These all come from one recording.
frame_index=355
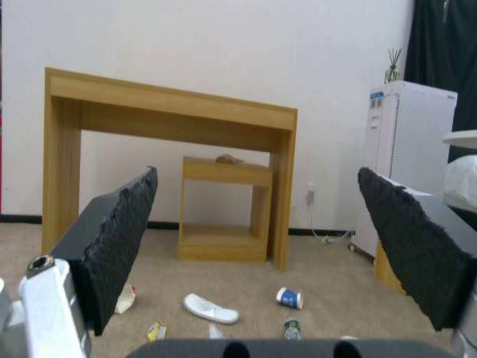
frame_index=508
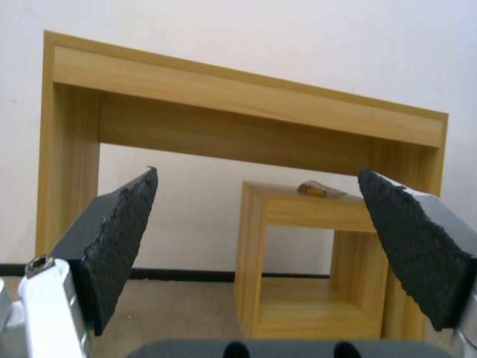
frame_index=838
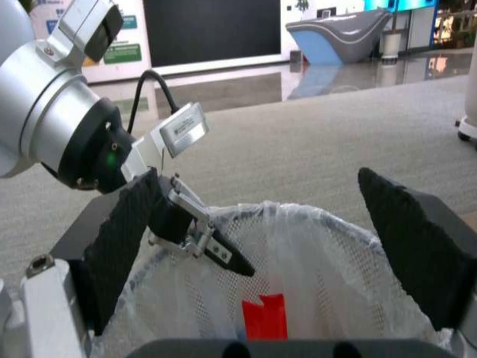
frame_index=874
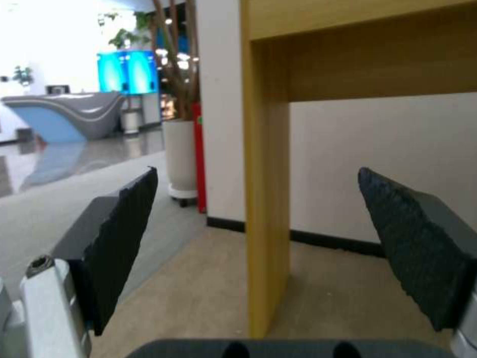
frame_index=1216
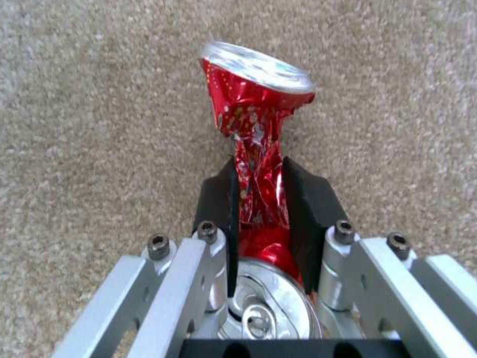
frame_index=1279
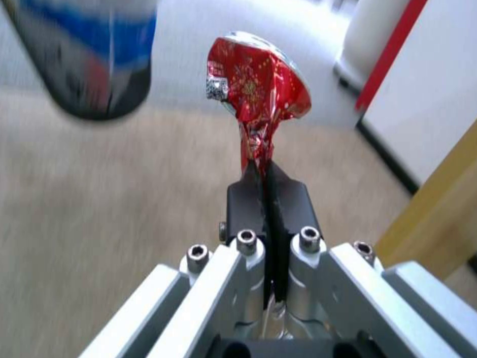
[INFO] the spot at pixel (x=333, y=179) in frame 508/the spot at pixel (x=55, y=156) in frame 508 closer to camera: The spot at pixel (x=55, y=156) in frame 508.
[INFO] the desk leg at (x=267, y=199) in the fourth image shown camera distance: 0.74 meters.
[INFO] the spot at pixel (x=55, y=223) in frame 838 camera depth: 1.05 meters.
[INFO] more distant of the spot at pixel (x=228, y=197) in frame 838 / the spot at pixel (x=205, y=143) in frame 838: The spot at pixel (x=205, y=143) in frame 838.
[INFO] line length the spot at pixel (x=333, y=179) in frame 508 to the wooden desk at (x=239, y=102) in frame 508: 1.01 meters.
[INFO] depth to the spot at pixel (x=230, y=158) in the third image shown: 1.49 meters.
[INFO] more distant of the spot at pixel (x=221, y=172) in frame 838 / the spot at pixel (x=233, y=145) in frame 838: The spot at pixel (x=233, y=145) in frame 838.
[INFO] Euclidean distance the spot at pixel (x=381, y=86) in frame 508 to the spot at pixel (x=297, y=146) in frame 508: 0.81 meters.
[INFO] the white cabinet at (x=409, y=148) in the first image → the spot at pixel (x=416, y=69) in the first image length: 1.02 meters.
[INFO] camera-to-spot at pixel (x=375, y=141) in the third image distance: 1.54 meters.
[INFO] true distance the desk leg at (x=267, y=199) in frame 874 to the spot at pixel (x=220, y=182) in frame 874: 0.70 meters.
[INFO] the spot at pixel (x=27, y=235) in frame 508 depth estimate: 1.21 meters.
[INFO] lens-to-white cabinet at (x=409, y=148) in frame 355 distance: 1.69 meters.
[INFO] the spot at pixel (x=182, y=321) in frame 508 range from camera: 1.06 meters.
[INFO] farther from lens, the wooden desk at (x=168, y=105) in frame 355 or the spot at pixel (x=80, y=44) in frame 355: The spot at pixel (x=80, y=44) in frame 355.
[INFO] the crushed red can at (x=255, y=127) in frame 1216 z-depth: 0.12 meters.
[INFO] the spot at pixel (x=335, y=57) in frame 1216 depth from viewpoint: 0.15 meters.
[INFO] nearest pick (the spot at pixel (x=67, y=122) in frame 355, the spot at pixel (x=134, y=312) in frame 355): The spot at pixel (x=134, y=312) in frame 355.
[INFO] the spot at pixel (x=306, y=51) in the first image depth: 2.10 meters.
